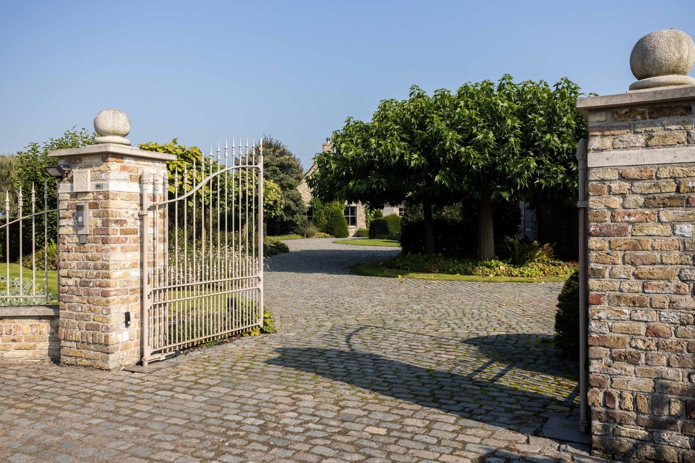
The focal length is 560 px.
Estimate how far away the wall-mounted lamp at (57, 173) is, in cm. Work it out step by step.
Opposite edges: (44, 168), (70, 171)
Physical span: about 28.8 cm
Span in pixels = sqrt((70 - 44)^2 + (171 - 168)^2) = 26 px
Depth = focal length * physical span / span in pixels = 560 * 28.8 / 26 = 620.3 cm
